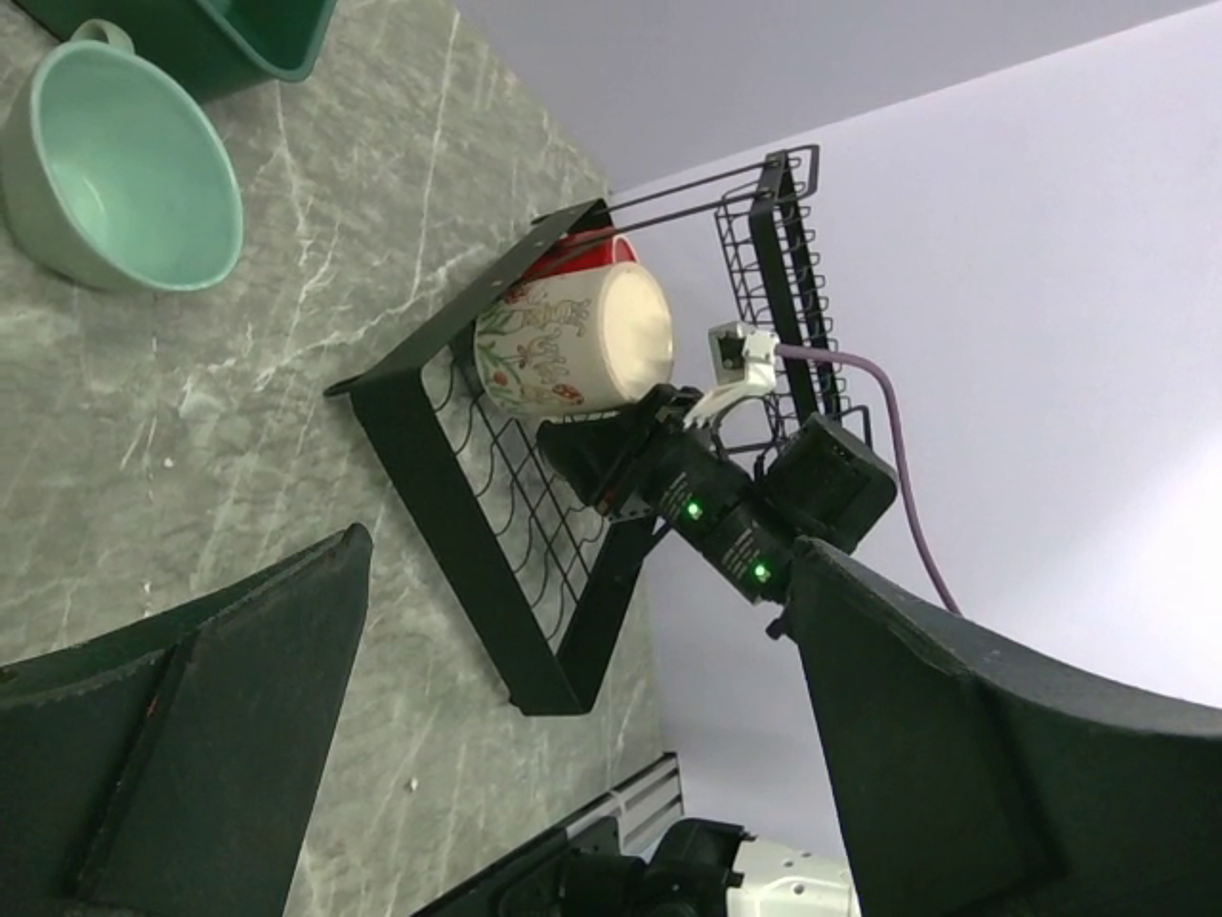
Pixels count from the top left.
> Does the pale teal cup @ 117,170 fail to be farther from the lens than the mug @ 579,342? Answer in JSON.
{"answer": "yes"}
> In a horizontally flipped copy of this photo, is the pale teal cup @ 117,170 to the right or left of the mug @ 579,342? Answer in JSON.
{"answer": "right"}
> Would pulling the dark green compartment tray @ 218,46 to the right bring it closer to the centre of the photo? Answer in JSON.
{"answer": "yes"}
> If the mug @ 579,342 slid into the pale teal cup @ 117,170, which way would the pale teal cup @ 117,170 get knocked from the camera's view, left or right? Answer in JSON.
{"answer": "left"}
